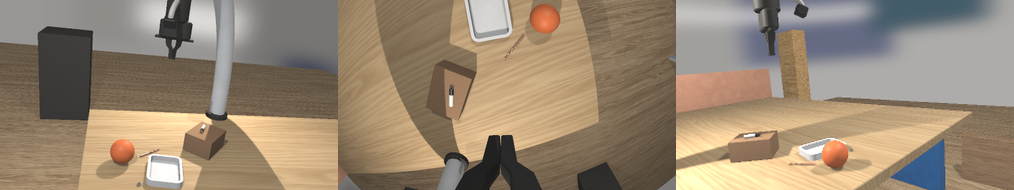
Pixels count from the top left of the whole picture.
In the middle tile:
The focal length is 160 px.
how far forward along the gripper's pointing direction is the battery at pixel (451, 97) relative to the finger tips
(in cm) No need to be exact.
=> That'd be 22 centimeters.
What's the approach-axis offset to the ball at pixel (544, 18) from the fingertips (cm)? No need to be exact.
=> 22 centimeters from the fingertips.
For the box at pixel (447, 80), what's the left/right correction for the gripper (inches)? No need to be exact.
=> About 5 inches left, I think.
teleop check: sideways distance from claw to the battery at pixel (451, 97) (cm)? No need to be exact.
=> From here, 12 centimeters left.
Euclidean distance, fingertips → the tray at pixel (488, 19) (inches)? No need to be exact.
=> The fingertips are 12 inches from the tray at pixel (488, 19).
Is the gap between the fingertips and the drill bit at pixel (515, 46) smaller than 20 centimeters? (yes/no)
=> no
